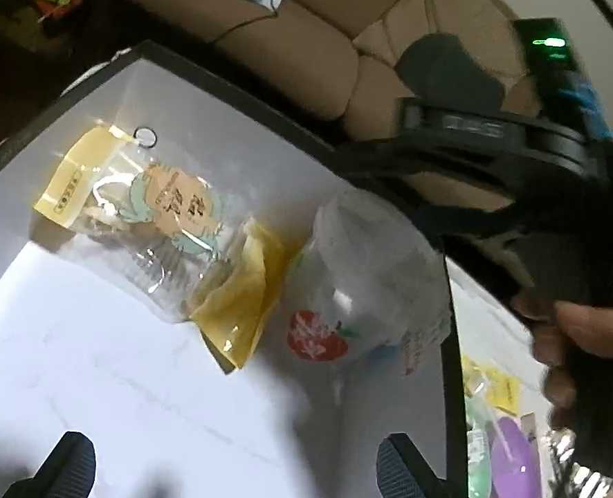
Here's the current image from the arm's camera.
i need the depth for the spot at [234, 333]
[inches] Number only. 10.9
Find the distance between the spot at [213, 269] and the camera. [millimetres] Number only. 277
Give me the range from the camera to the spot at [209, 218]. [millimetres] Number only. 284
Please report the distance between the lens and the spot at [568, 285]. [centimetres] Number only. 17.1
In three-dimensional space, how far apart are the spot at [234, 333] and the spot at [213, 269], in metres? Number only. 0.046
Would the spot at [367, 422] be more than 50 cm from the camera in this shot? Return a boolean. false
